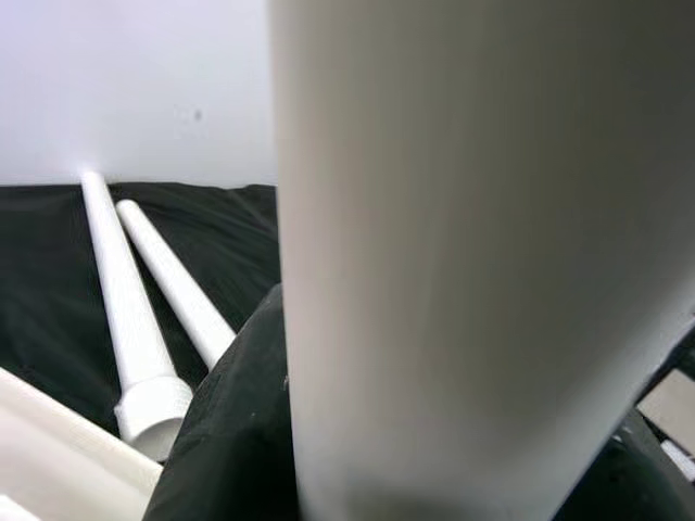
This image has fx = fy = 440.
How far into the scene is the spot at (660,191), counting from the camera?
Answer:
The range from the camera to the spot at (660,191) is 4.1 cm.
How far into the scene is the spot at (497,117), counting from the camera?
Answer:
The range from the camera to the spot at (497,117) is 4.0 cm.
How far into the scene is the spot at (455,421), counting from the camera?
Answer:
The range from the camera to the spot at (455,421) is 5.5 cm.
How far into the scene is the spot at (75,376), counting from the camera?
Answer:
The range from the camera to the spot at (75,376) is 33.6 cm.
How far into the scene is the spot at (458,40), counting from the camera?
Answer:
The range from the camera to the spot at (458,40) is 3.9 cm.
How far into the scene is the spot at (268,392), counting from the camera?
Answer:
The range from the camera to the spot at (268,392) is 6.3 cm.
Guess how far the spot at (128,405) is from the lens.
Answer:
The estimated depth of the spot at (128,405) from the camera is 31.8 cm.
how far between the spot at (128,405) and the spot at (455,421)
Answer:
Taking depth into account, the spot at (128,405) and the spot at (455,421) are 32.8 cm apart.
